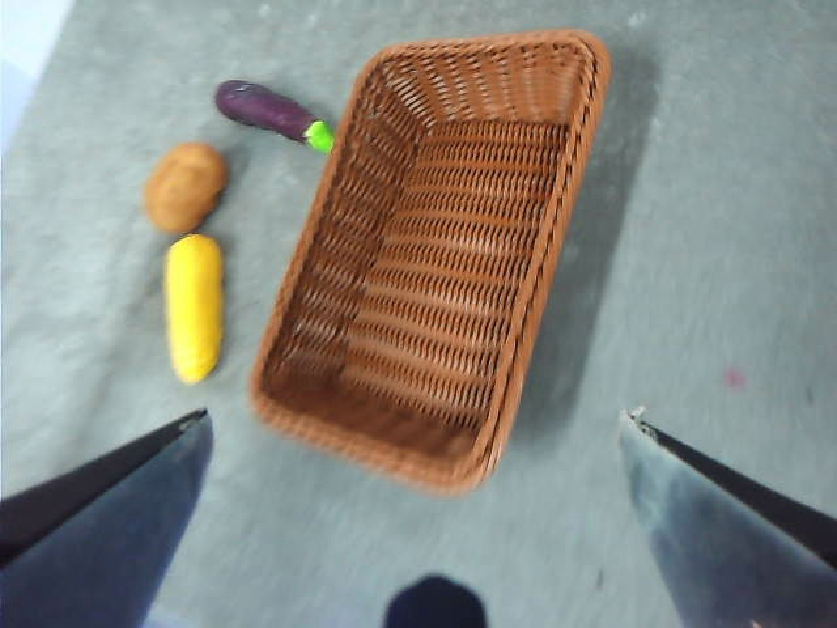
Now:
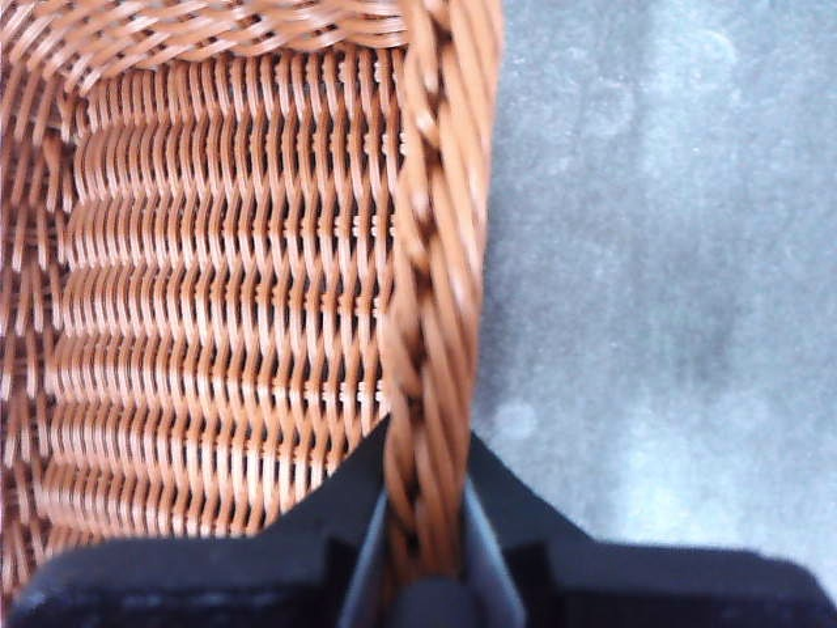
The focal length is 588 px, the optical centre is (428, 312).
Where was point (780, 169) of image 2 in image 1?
[670, 161]
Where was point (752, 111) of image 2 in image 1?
[661, 143]
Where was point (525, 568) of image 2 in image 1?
on the gripper
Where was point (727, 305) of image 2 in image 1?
[651, 207]
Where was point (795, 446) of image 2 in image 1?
[673, 253]
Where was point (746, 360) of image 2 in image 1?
[656, 225]
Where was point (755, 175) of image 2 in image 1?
[662, 164]
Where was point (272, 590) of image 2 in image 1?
on the gripper
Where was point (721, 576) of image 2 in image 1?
on the gripper
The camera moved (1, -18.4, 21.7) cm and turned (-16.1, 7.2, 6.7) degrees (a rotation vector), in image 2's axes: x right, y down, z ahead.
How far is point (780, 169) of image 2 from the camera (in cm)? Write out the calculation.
Same point in image 1: (670, 161)
Lens distortion: small
With the camera's turn undone = (670, 161) rotated by (16.1, -7.2, -6.7) degrees = (581, -49)
Shift in y = -49 − 169 = -218 px
Pixels from centre = -49 − 312 = -361 px
Depth = (focal length × move down − pixels from centre × move ahead) ÷ shift = (588 × (-18.4) − (-361) × 21.7) ÷ (-218) = (-10819.2 − (-7833.7)) ÷ (-218) = -2985.5 ÷ (-218) = 13.7 cm
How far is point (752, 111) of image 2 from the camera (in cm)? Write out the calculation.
Same point in image 1: (661, 143)
Lens distortion: small
With the camera's turn undone = (661, 143) rotated by (16.1, -7.2, -6.7) degrees = (571, -71)
Shift in y = -71 − 111 = -182 px
Pixels from centre = -71 − 312 = -383 px
Depth = (focal length × move down − pixels from centre × move ahead) ÷ shift = (588 × (-18.4) − (-383) × 21.7) ÷ (-182) = (-10819.2 − (-8311.1)) ÷ (-182) = -2508.1 ÷ (-182) = 13.8 cm
